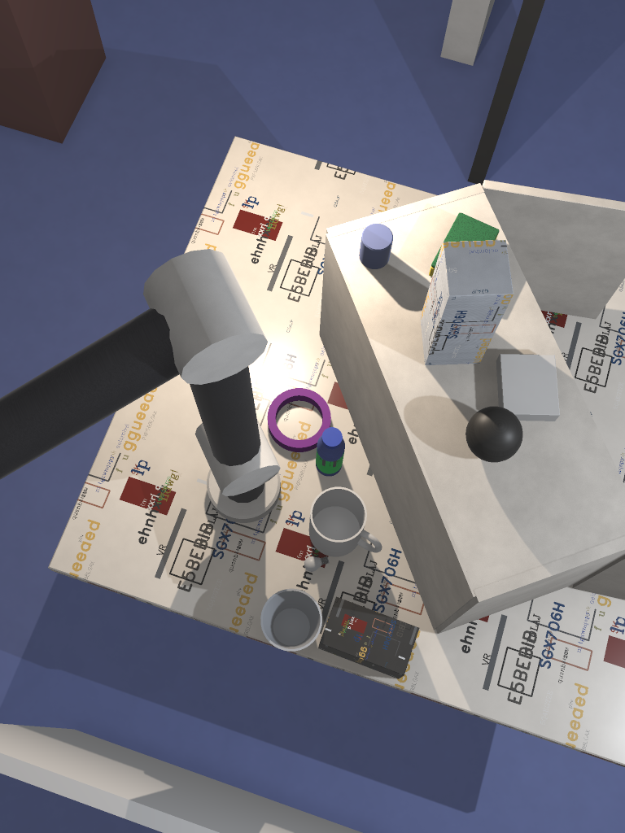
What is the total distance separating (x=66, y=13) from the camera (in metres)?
2.23

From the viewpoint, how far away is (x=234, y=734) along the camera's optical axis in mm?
1934

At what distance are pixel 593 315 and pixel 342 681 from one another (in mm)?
953

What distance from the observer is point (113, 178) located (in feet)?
7.86

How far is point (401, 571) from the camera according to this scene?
1.41 metres

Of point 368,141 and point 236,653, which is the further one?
point 368,141

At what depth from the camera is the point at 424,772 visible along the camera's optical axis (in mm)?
1916

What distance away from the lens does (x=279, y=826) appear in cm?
137.3

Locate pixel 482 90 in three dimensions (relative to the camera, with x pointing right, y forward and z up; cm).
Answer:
(46.7, 251.5, 89.7)

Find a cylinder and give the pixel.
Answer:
(375, 246)

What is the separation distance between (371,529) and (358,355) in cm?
30.3

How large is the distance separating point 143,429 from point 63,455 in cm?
72.9

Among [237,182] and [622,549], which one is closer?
[622,549]

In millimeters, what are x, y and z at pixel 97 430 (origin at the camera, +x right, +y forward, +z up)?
(-509, 2158, -34)

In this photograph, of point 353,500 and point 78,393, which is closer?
point 78,393

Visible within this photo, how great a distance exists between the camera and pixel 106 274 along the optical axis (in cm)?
229.9

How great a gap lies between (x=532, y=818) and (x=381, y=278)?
1.27 m

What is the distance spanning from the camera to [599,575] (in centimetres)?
129.1
